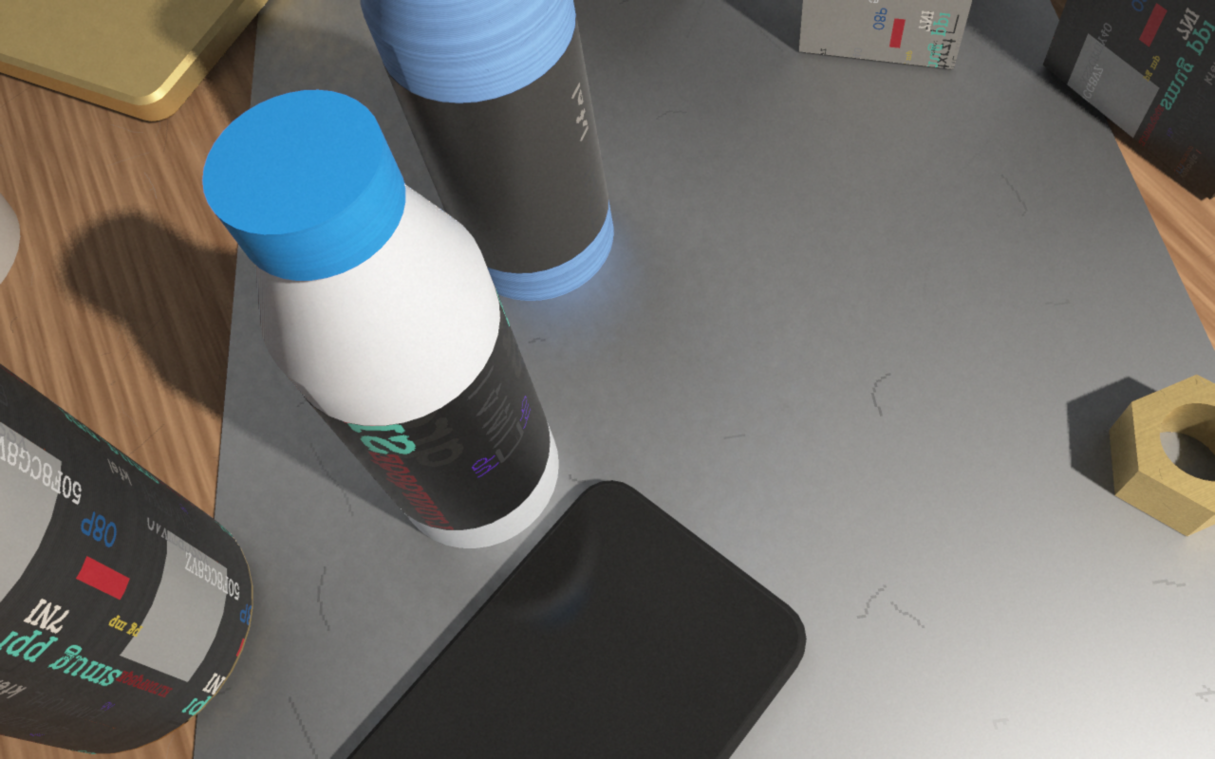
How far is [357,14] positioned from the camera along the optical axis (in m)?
0.367

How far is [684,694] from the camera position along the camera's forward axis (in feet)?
0.760

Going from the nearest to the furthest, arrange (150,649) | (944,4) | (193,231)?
(150,649), (944,4), (193,231)

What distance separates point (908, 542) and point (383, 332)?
149 millimetres

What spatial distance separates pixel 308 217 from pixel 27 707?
0.126 m

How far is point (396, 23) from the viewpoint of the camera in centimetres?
21.1

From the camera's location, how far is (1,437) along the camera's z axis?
0.170 metres

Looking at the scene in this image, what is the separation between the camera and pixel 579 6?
35.6 centimetres

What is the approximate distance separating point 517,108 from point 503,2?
2.7 centimetres

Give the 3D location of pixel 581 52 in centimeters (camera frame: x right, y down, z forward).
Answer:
(-0.6, -8.1, 24.1)

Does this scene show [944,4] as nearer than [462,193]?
No

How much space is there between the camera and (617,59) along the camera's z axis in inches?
13.45

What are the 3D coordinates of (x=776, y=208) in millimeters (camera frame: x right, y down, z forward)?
(53, -53, 304)

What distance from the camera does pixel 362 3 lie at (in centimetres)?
22.0

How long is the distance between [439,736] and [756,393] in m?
0.123

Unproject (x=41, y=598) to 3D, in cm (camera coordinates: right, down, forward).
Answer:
(-10.6, 4.1, 18.3)

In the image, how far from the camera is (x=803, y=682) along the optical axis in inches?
9.37

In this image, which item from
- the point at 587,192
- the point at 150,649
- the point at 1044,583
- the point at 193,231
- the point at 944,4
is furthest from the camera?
the point at 193,231

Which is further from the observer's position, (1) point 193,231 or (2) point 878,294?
(1) point 193,231

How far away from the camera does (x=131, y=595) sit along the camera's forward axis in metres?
0.206

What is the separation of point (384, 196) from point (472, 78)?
2.71 inches

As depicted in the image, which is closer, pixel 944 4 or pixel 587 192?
pixel 587 192

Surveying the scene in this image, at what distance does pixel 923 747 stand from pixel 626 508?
90 millimetres
